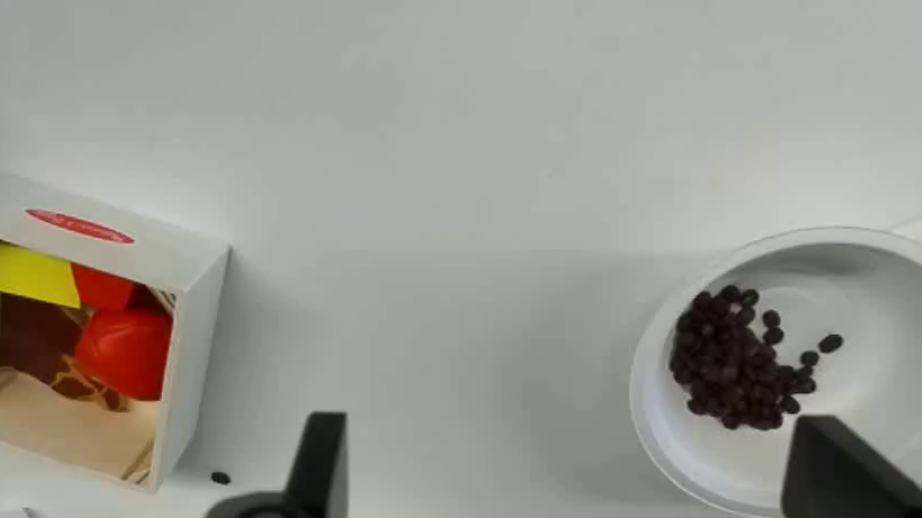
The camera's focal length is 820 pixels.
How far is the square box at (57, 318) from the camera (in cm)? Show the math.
Actual span ≈ 14.4 cm
Edge pixels: (18, 447), (94, 201)
Span in pixels = √((94 − 18)² + (447 − 201)²) = 257 px
Depth = focal length × actual span / span in pixels = 820 × 14.4 / 257 = 45.9 cm
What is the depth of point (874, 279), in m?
0.390
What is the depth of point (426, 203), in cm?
41.3
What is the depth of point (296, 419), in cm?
48.6
